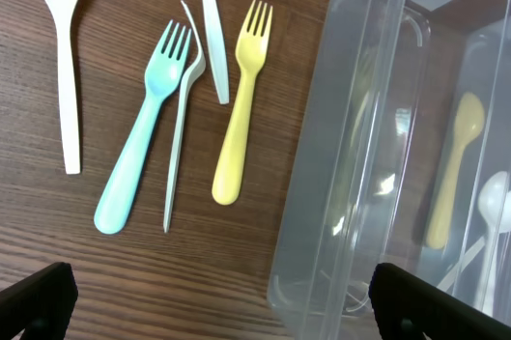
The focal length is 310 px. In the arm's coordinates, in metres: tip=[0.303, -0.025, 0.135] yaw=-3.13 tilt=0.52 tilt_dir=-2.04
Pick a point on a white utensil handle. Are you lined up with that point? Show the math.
White utensil handle: at (67, 90)
Spot straight below the gripper: (173, 211)
Gap right in the image: about -0.074 m
Gap up in the image: about 0.086 m
Image right, in the arm's axes = (cos(yaw), sin(yaw)) = (cos(-3.13), sin(-3.13)) = (-1.000, -0.012)
Image up, in the arm's axes = (-sin(yaw), cos(yaw)) = (0.012, -1.000)
Move = gap right * image right + gap up * image up = -0.074 * (-1.000, -0.012) + 0.086 * (0.012, -1.000) = (0.075, -0.085) m
Goal = tip + move = (0.303, -0.025) + (0.075, -0.085) = (0.378, -0.110) m
Distance to move = sqrt(0.075^2 + (-0.085)^2) = 0.113 m
Lined up (within 0.02 m)? 0.113 >= 0.02, so no
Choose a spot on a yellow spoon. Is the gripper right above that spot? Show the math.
Yellow spoon: at (470, 111)
Spot straight below the gripper: (173, 211)
Gap right in the image: about 0.291 m
Gap up in the image: about 0.093 m
Image right, in the arm's axes = (cos(yaw), sin(yaw)) = (cos(-3.13), sin(-3.13)) = (-1.000, -0.012)
Image up, in the arm's axes = (-sin(yaw), cos(yaw)) = (0.012, -1.000)
Move = gap right * image right + gap up * image up = 0.291 * (-1.000, -0.012) + 0.093 * (0.012, -1.000) = (-0.290, -0.096) m
Goal = tip + move = (0.303, -0.025) + (-0.290, -0.096) = (0.013, -0.121) m
Distance to move = sqrt((-0.290)^2 + (-0.096)^2) = 0.305 m
Lined up (within 0.02 m)? 0.305 >= 0.02, so no
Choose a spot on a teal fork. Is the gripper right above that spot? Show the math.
Teal fork: at (165, 65)
Spot straight below the gripper: (173, 211)
Gap right in the image: about -0.007 m
Gap up in the image: about 0.109 m
Image right, in the arm's axes = (cos(yaw), sin(yaw)) = (cos(-3.13), sin(-3.13)) = (-1.000, -0.012)
Image up, in the arm's axes = (-sin(yaw), cos(yaw)) = (0.012, -1.000)
Move = gap right * image right + gap up * image up = -0.007 * (-1.000, -0.012) + 0.109 * (0.012, -1.000) = (0.008, -0.109) m
Goal = tip + move = (0.303, -0.025) + (0.008, -0.109) = (0.311, -0.134) m
Distance to move = sqrt(0.008^2 + (-0.109)^2) = 0.109 m
Lined up (within 0.02 m)? 0.109 >= 0.02, so no
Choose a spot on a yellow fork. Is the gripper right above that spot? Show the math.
Yellow fork: at (251, 46)
Spot straight below the gripper: (173, 211)
Gap right in the image: about 0.060 m
Gap up in the image: about 0.130 m
Image right, in the arm's axes = (cos(yaw), sin(yaw)) = (cos(-3.13), sin(-3.13)) = (-1.000, -0.012)
Image up, in the arm's axes = (-sin(yaw), cos(yaw)) = (0.012, -1.000)
Move = gap right * image right + gap up * image up = 0.060 * (-1.000, -0.012) + 0.130 * (0.012, -1.000) = (-0.058, -0.131) m
Goal = tip + move = (0.303, -0.025) + (-0.058, -0.131) = (0.245, -0.156) m
Distance to move = sqrt((-0.058)^2 + (-0.131)^2) = 0.143 m
Lined up (within 0.02 m)? 0.143 >= 0.02, so no
